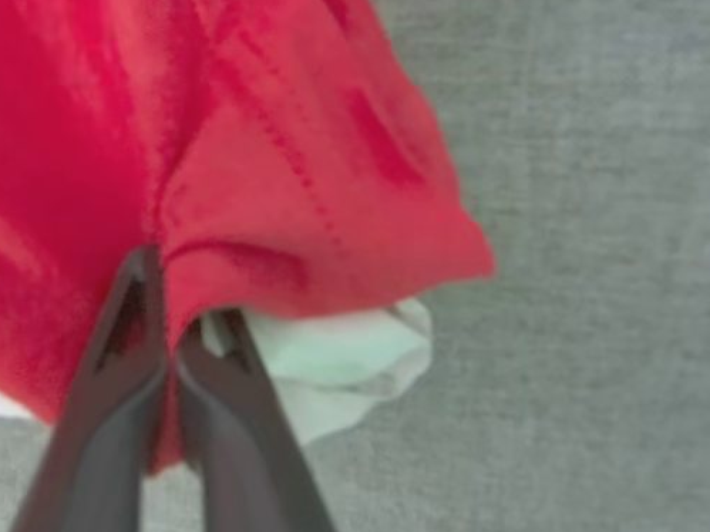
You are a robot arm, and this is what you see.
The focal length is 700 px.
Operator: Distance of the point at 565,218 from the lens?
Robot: Roughly 4.8 inches.
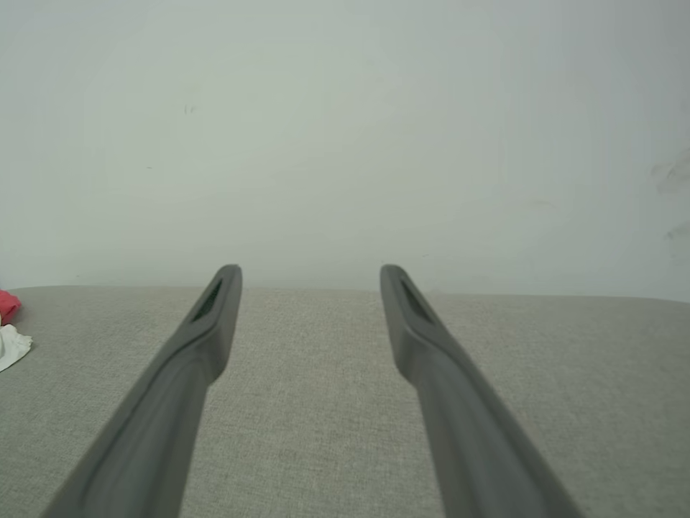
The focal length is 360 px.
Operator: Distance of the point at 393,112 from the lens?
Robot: Roughly 21.0 inches.
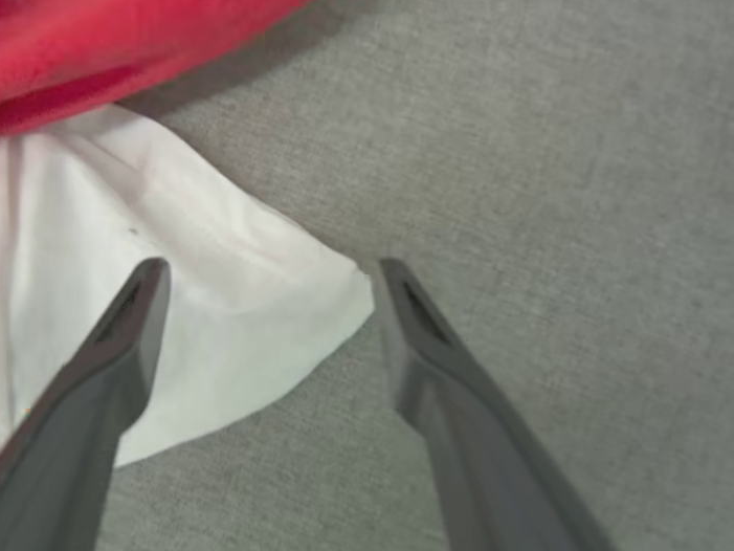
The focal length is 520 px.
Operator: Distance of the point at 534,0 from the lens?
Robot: Roughly 6.7 inches.
